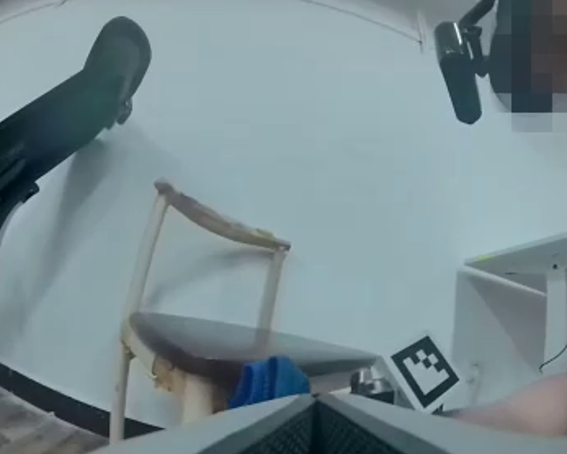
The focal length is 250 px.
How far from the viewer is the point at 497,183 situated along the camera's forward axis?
971 mm

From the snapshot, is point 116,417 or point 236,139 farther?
point 236,139

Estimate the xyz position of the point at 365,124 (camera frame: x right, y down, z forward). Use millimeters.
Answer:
(316, -418, 950)

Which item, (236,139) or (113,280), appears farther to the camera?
(236,139)

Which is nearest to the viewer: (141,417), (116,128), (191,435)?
(191,435)

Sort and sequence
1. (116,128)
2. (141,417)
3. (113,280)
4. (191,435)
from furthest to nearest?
(116,128) > (113,280) > (141,417) > (191,435)

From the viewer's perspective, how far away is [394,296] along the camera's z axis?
72.0 centimetres

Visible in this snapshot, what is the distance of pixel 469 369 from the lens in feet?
2.13

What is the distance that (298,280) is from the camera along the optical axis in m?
0.71

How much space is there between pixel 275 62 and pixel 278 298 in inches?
38.50

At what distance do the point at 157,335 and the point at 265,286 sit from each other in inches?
18.05

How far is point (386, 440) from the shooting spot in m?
0.06

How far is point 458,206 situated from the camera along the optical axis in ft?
2.89

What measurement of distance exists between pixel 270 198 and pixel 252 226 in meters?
0.11

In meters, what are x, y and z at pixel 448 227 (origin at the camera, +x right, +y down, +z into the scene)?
(0.630, -0.019, 0.837)

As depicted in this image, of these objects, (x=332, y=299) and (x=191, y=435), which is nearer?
(x=191, y=435)

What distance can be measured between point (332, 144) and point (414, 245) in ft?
1.53

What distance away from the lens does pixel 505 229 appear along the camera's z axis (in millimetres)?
886

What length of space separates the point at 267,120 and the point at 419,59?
1.05m

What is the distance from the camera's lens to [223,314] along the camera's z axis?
0.65 metres

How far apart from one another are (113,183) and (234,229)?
1.553 ft

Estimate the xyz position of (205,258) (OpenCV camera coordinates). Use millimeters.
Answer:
(-228, 87, 701)

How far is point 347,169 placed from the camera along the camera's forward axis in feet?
2.83
